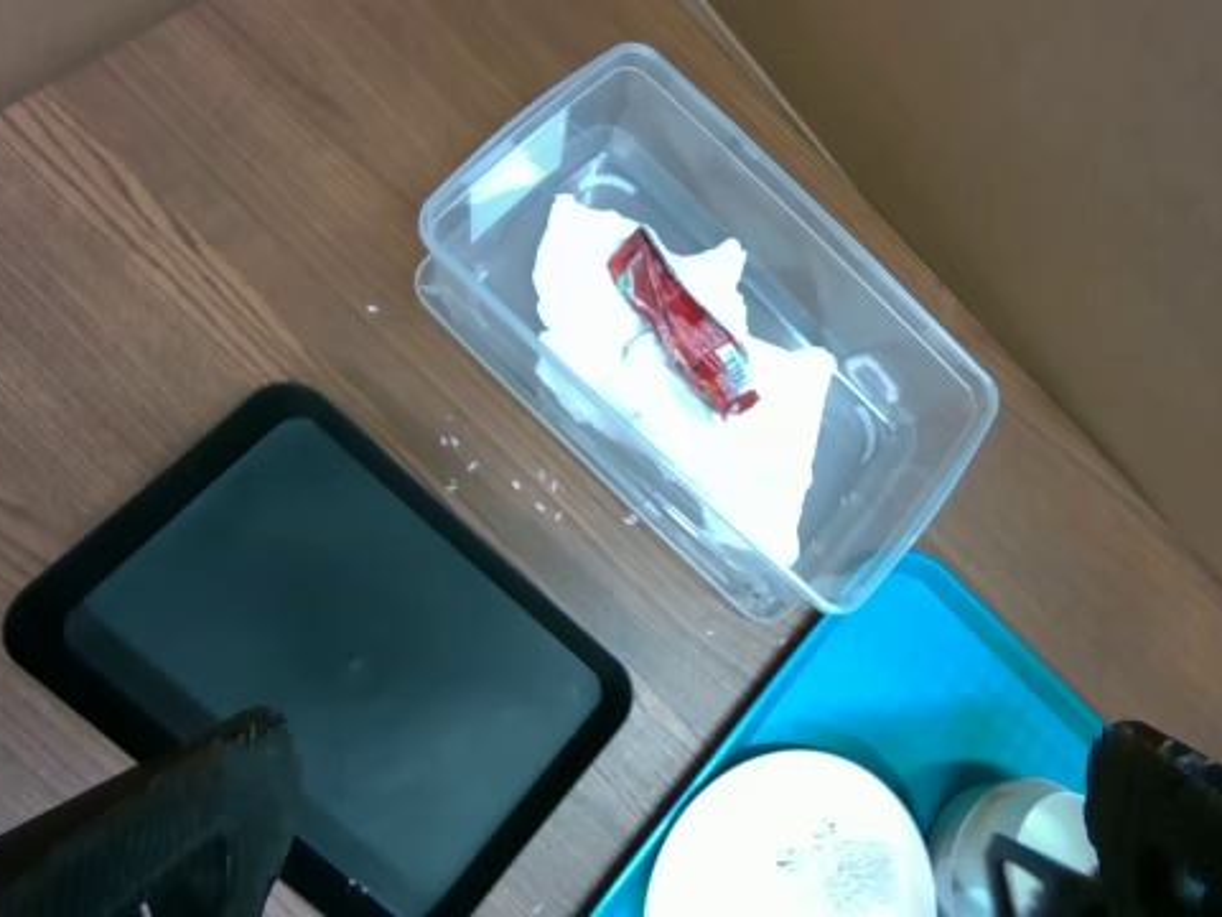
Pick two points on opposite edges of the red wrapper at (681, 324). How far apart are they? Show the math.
True span ≈ 13.4 cm
Edge pixels: (618, 249), (749, 406)
Apparent span = sqrt((749 - 618)^2 + (406 - 249)^2) = 204 px
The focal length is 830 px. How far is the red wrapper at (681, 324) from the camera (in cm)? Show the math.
Distance from the camera = focal length * true span / apparent span = 830 * 13.4 / 204 = 54.5 cm
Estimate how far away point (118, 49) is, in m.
0.490
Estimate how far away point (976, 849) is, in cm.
49.6
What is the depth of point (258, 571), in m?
0.454
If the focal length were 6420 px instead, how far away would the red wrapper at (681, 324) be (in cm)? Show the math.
Distance from the camera = focal length * true span / apparent span = 6420 * 13.4 / 204 = 421.7 cm
